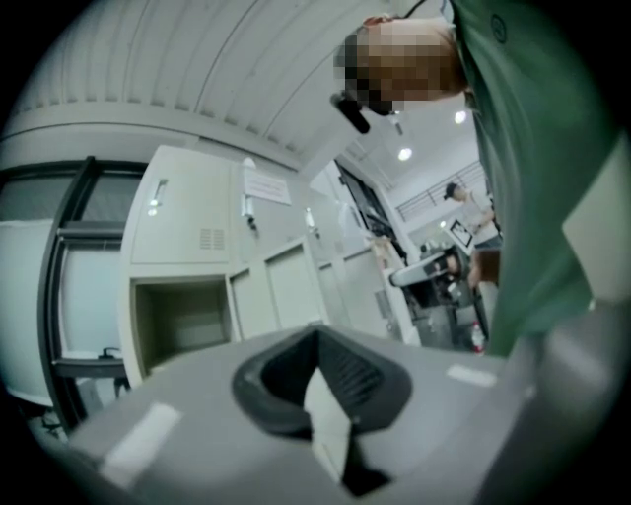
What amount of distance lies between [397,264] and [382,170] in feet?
16.57

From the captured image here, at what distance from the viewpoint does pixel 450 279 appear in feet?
0.70

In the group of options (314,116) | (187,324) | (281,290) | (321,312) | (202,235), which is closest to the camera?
(321,312)

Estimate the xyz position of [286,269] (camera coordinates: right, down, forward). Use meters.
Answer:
(-0.060, 0.031, 0.284)

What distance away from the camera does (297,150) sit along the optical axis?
1.55 m

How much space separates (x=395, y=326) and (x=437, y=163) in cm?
699.0

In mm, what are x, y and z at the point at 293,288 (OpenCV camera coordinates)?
(-45, 65, 272)

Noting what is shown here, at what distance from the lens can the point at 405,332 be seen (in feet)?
2.69

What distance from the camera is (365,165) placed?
4.58 metres

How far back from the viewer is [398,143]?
13.401 feet

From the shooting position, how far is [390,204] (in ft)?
17.64

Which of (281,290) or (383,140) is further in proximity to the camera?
(383,140)

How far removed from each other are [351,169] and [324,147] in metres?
3.58

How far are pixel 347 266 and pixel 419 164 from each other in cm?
694.0

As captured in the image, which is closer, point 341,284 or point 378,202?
point 341,284

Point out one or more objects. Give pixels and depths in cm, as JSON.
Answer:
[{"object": "shut door", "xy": [192, 212], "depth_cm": 34.0}]

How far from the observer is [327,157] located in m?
1.47

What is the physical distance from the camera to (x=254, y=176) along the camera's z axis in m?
0.55
